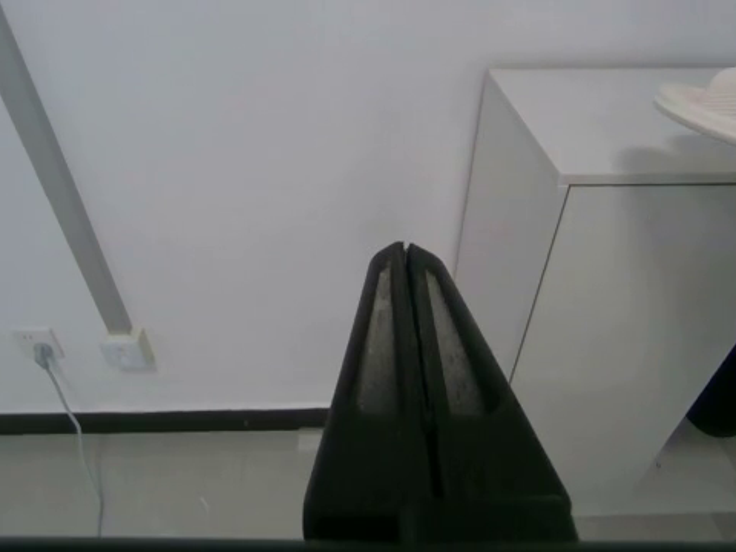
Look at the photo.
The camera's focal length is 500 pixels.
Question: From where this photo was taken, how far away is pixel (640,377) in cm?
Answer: The depth is 56.8 centimetres.

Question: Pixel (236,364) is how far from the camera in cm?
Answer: 94.4 centimetres or so.

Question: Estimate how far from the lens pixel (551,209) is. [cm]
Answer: Around 42.0 centimetres.

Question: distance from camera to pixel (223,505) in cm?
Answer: 95.3 centimetres, roughly.

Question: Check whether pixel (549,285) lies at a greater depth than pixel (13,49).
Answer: No

